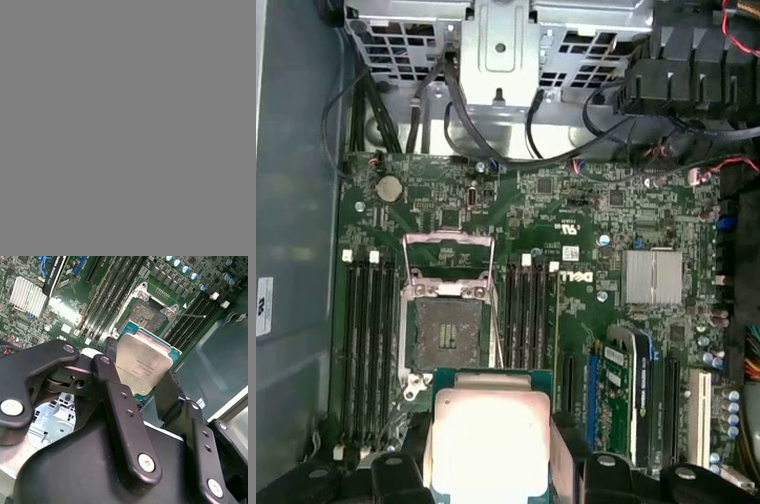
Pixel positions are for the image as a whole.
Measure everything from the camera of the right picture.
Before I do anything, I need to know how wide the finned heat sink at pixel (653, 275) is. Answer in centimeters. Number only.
4.5
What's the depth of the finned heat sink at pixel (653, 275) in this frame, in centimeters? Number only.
32.1
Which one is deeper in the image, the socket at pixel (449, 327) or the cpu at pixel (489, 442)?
socket
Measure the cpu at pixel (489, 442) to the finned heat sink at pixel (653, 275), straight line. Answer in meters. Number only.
0.227
